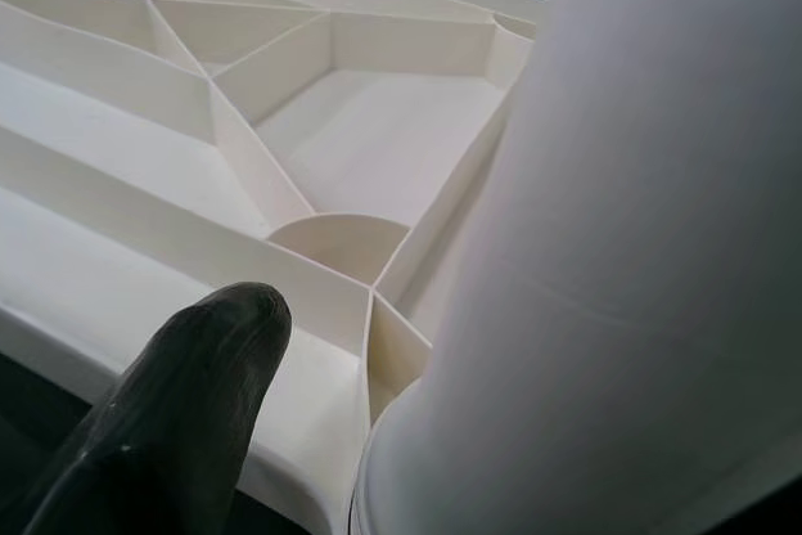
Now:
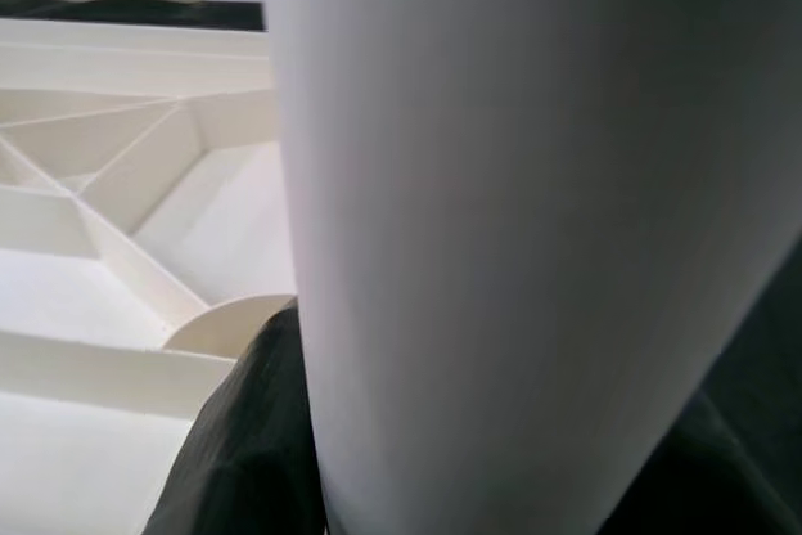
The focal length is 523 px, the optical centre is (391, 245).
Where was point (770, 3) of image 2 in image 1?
out of view
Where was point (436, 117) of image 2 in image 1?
out of view
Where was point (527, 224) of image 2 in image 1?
out of view
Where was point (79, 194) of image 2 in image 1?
[213, 79]
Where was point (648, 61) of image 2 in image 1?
out of view
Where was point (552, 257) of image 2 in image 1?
out of view
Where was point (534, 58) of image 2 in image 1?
out of view
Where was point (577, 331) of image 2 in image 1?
out of view
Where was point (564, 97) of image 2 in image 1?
out of view
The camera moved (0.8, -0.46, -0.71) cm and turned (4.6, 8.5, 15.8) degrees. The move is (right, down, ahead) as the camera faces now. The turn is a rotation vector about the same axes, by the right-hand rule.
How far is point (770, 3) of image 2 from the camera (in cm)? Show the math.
Match in image 1: out of view, so can't triangulate
Depth: about 3.8 cm
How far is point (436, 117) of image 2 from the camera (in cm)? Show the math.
Match in image 1: out of view, so can't triangulate
Depth: about 4.3 cm
